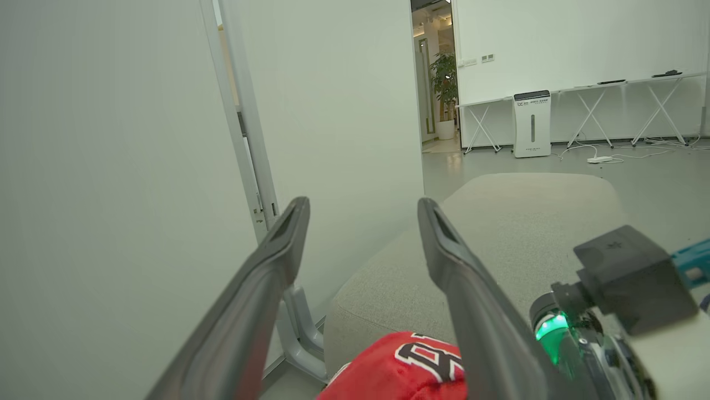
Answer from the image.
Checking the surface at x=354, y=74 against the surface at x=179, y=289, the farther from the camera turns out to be the surface at x=354, y=74.
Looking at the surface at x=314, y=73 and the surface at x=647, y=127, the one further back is the surface at x=647, y=127.
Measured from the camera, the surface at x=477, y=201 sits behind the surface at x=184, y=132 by 13.4 in.
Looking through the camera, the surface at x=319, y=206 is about 33.8 in away.
